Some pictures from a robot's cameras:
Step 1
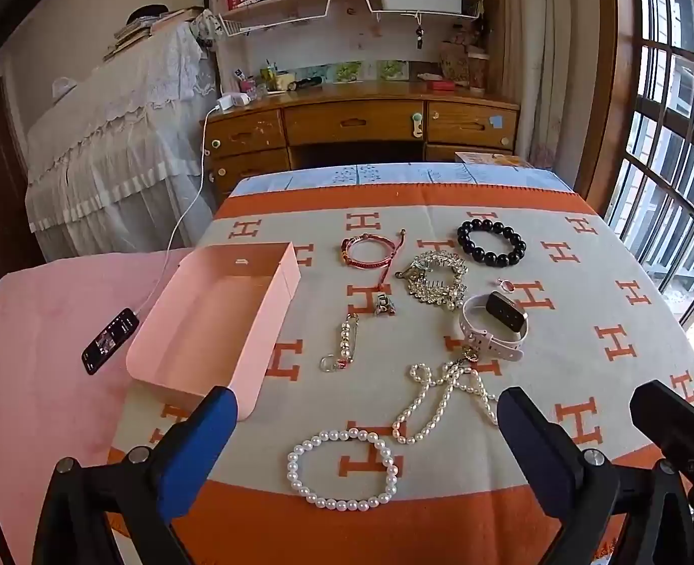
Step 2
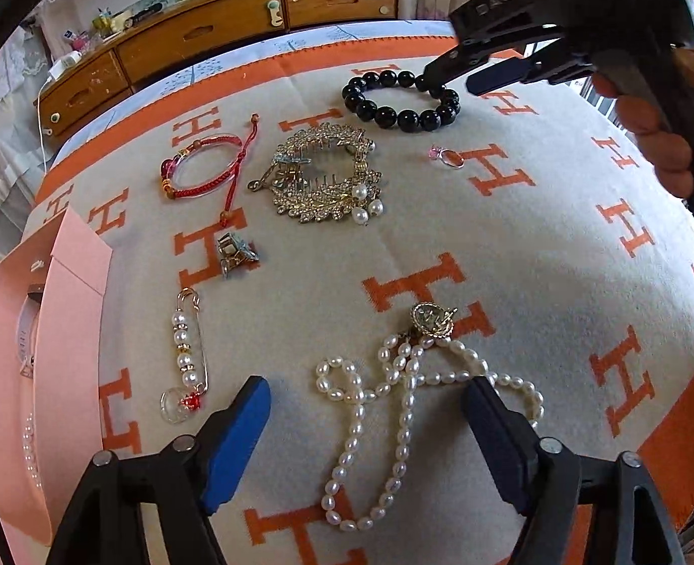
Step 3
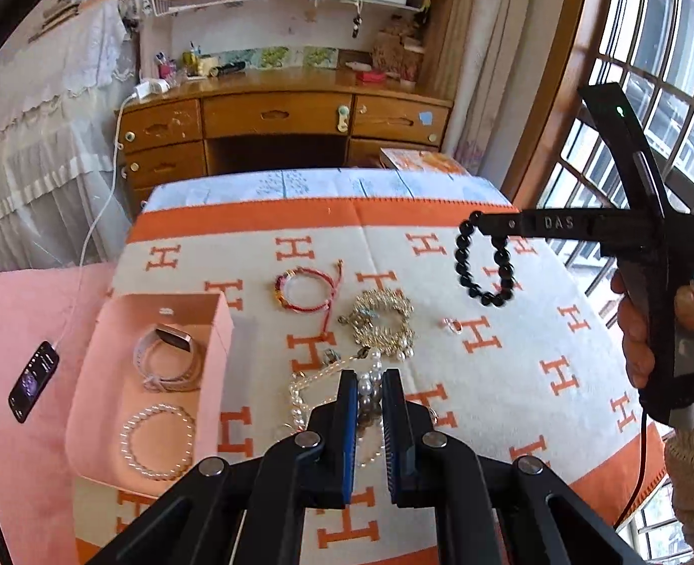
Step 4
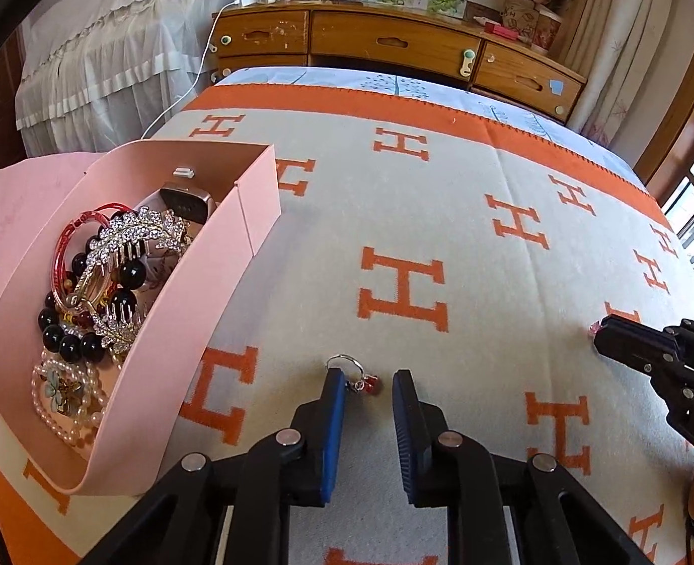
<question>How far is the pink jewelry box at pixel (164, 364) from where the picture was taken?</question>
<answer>100 mm.</answer>
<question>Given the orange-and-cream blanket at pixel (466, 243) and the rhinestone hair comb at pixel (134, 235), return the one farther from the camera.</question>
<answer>The orange-and-cream blanket.</answer>
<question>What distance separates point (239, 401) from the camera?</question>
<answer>120 mm.</answer>
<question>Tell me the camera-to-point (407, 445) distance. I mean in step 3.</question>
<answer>73 mm.</answer>
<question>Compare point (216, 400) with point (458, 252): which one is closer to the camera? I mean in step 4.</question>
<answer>Point (216, 400).</answer>
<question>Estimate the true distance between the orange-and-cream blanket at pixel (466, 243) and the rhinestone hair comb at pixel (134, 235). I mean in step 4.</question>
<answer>183 mm.</answer>
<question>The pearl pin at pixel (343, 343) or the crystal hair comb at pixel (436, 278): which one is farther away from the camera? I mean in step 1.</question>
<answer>The crystal hair comb.</answer>
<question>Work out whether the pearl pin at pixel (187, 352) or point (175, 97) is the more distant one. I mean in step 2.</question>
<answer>Point (175, 97).</answer>
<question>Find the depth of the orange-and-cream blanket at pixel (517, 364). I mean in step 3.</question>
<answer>287 mm.</answer>
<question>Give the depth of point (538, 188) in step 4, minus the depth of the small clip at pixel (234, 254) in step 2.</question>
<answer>84 mm.</answer>
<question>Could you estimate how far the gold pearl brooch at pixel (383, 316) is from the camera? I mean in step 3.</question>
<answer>315 mm.</answer>
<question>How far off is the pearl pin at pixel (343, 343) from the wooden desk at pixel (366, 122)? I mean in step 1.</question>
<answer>931 mm.</answer>
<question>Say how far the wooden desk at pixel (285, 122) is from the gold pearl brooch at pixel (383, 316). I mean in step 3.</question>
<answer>845 mm.</answer>
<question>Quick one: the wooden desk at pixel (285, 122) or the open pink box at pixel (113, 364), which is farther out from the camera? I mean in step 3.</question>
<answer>The wooden desk.</answer>
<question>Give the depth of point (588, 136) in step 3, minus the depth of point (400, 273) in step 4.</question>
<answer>484 mm.</answer>
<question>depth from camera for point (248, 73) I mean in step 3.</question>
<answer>1025 mm.</answer>
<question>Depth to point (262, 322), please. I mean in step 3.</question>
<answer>297 mm.</answer>
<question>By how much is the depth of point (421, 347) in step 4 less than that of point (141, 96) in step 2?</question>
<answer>157 mm.</answer>
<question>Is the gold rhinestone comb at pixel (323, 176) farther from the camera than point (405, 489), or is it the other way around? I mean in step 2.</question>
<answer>The gold rhinestone comb at pixel (323, 176).</answer>
